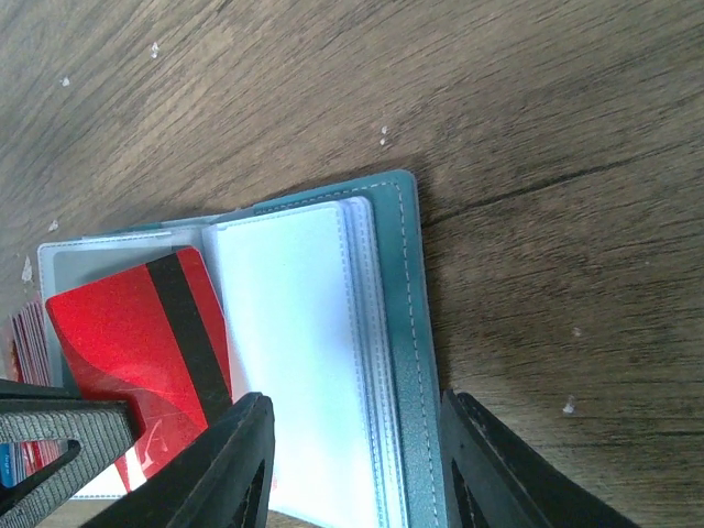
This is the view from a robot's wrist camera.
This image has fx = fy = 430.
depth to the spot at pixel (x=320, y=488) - 0.123 m
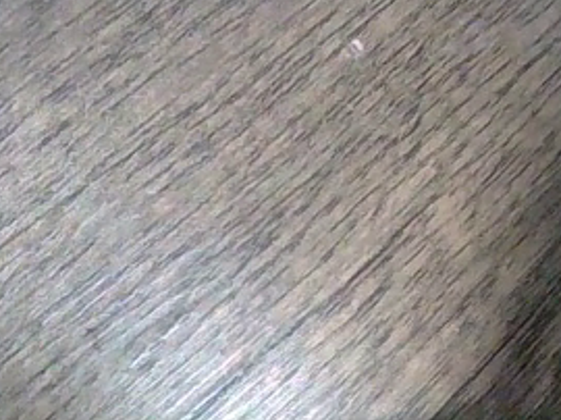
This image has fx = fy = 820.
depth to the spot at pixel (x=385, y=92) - 0.115 m
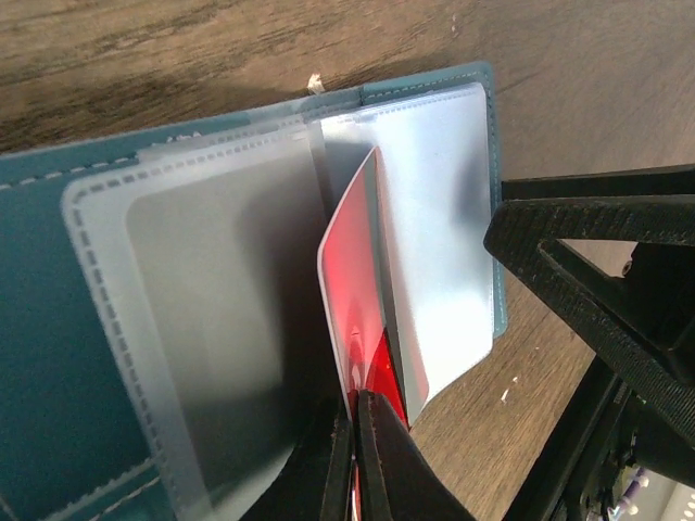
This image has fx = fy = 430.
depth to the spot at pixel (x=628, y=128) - 0.263 m
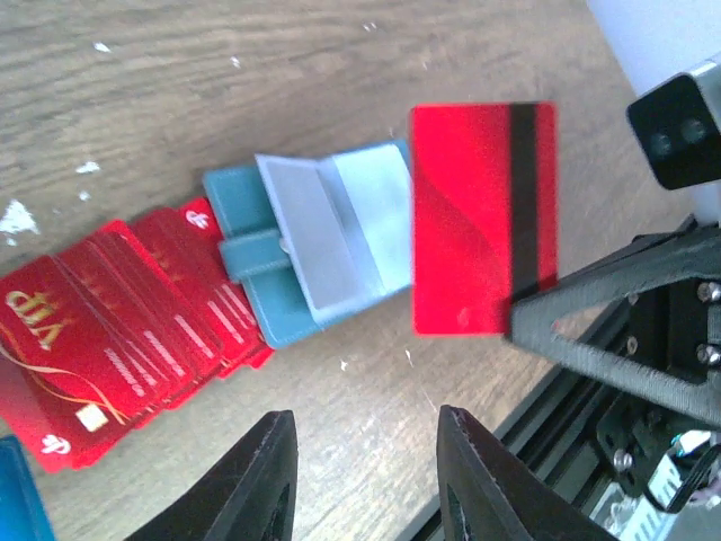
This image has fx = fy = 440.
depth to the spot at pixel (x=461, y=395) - 0.309 m
